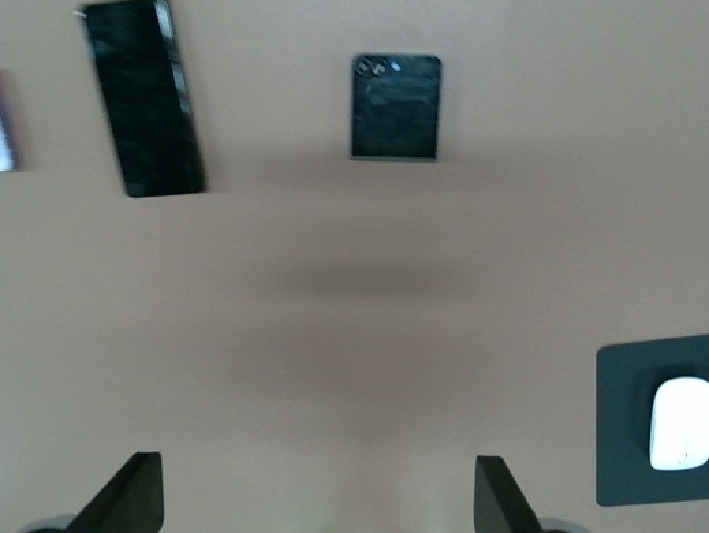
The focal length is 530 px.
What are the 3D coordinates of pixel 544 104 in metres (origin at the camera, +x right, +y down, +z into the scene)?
(0.153, -0.130, 0.424)

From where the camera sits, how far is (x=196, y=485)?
60.3 cm

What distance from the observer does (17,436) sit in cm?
59.2

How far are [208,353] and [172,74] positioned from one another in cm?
26.6

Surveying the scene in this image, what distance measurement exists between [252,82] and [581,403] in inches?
17.10

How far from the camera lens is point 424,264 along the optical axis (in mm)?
483

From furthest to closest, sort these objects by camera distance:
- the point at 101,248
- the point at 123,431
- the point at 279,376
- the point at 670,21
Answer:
the point at 123,431, the point at 279,376, the point at 101,248, the point at 670,21

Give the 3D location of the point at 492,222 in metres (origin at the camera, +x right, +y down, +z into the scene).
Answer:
(0.121, -0.039, 0.463)

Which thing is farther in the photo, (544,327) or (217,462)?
(217,462)

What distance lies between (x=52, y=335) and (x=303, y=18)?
0.398m

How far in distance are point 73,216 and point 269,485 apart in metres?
0.354

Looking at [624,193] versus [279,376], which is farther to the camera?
[279,376]

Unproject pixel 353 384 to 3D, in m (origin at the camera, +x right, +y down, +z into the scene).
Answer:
(-0.001, 0.120, 0.537)

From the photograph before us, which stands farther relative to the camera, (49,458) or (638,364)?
(49,458)

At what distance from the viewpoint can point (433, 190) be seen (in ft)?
1.497

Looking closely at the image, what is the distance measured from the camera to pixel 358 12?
0.408 meters

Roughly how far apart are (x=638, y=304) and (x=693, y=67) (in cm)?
20.4

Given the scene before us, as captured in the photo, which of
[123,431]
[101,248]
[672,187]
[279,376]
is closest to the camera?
[672,187]

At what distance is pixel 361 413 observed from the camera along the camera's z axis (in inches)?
21.63

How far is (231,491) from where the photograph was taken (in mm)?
602

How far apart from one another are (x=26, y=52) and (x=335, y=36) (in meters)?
0.258

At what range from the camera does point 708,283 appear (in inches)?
18.57

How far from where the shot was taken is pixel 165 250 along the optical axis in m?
0.494
